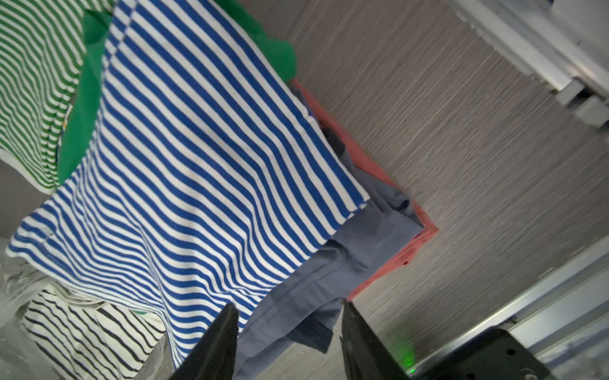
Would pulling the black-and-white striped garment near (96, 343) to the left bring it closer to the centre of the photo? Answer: no
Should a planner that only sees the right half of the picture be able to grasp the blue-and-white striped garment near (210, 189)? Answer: no
